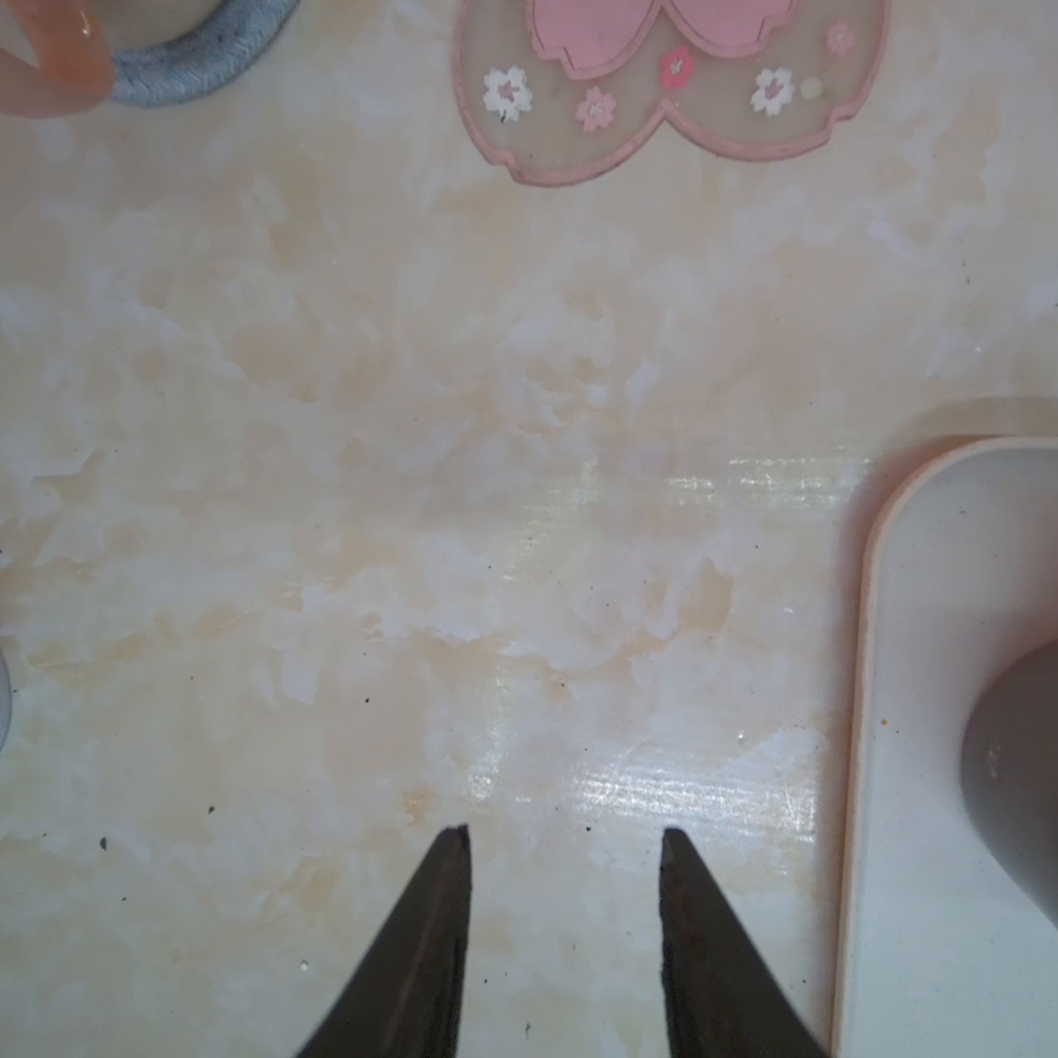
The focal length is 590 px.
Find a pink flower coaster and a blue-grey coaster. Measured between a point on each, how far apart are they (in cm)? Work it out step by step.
Pink flower coaster: at (571, 75), depth ≈ 16.9 cm
Blue-grey coaster: at (172, 71), depth ≈ 17.8 cm
Offset across the image ≈ 12.0 cm
Depth offset = 17.8 − 16.9 = 0.9 cm
Straight-line distance = √(offset across the image² + depth offset²) = √(12.0² + 0.9²) = 12.0 cm
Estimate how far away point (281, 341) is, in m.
0.186
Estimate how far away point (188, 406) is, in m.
0.192
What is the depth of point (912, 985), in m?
0.178
